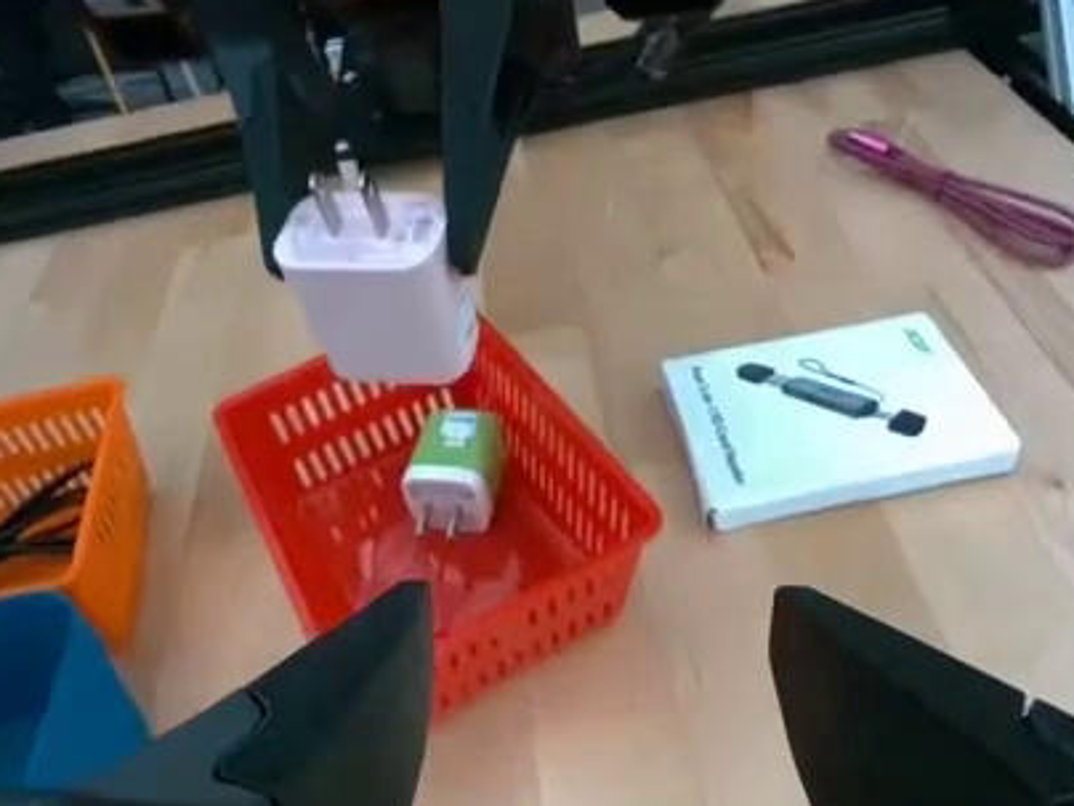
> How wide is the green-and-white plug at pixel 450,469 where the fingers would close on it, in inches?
1.5 in
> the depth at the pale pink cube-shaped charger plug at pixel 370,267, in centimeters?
20.7 cm
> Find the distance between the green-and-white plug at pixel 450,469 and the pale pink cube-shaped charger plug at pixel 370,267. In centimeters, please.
13.0 cm
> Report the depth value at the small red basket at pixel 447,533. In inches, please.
13.6 in
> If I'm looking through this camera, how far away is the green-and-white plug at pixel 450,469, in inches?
12.9 in
